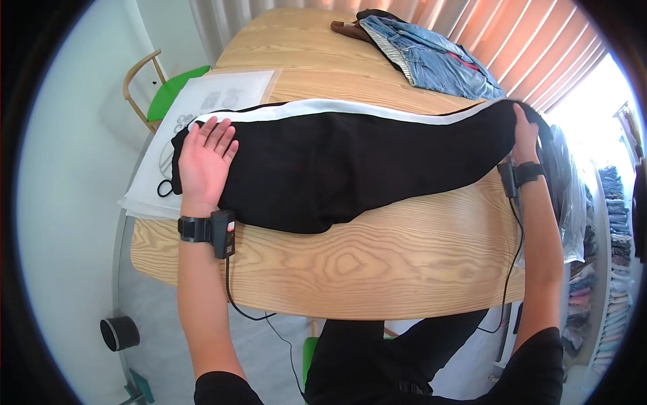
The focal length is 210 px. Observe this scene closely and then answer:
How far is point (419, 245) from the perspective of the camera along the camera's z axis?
0.363 meters

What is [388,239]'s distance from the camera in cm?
36.0

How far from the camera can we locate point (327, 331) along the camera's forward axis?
0.498 metres

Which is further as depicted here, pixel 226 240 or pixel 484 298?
pixel 484 298

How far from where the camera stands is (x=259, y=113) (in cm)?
37.4

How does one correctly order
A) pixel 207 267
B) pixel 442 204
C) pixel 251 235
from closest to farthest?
pixel 207 267, pixel 251 235, pixel 442 204

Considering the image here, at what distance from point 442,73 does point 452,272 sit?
2.161ft

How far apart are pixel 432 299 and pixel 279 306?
0.281 metres

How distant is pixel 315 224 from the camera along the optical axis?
318mm

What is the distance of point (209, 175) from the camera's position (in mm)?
269

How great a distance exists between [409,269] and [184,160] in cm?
40.8

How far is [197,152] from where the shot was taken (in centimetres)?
25.2

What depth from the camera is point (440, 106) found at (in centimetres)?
48.8

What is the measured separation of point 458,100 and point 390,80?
0.254 meters

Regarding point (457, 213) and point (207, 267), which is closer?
point (207, 267)

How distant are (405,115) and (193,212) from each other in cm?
46.2

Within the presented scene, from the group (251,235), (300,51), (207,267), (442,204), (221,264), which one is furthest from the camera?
(300,51)

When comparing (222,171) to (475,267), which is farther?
(475,267)

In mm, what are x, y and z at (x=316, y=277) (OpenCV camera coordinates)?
(-29, 108, 326)

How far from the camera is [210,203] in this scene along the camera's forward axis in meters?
0.264

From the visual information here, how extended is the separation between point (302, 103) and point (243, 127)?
13.6 centimetres

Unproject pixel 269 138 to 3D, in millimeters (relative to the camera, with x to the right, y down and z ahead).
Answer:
(-119, -131, 349)

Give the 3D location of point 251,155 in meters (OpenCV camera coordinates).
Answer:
(-0.142, -0.094, 0.327)
